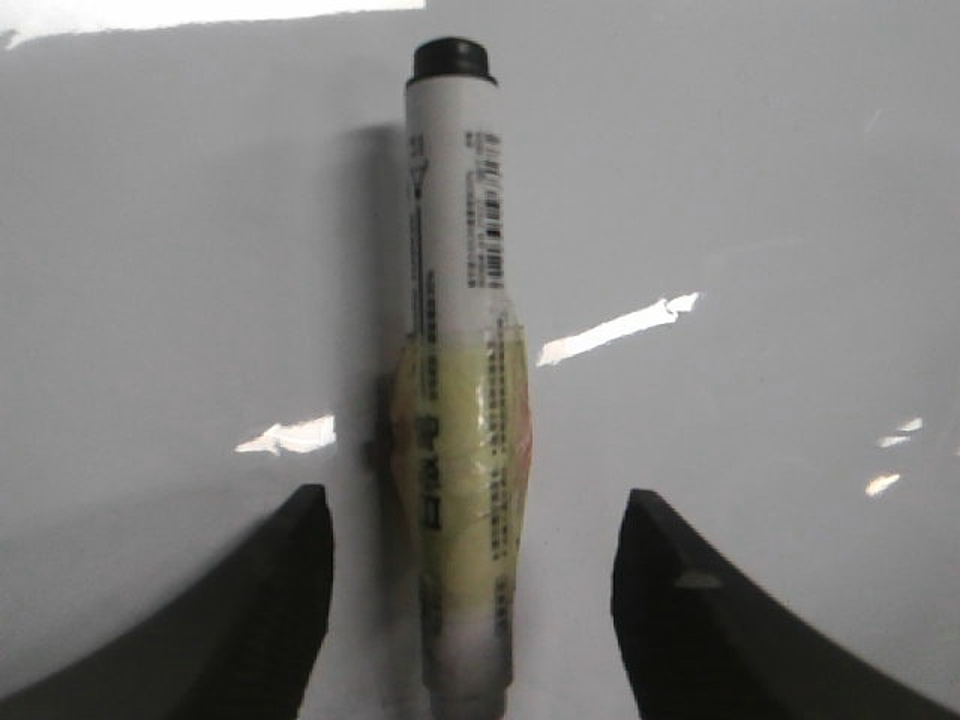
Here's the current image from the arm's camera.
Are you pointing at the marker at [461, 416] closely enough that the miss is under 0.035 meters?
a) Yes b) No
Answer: a)
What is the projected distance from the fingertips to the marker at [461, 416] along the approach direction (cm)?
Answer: 1.1 centimeters
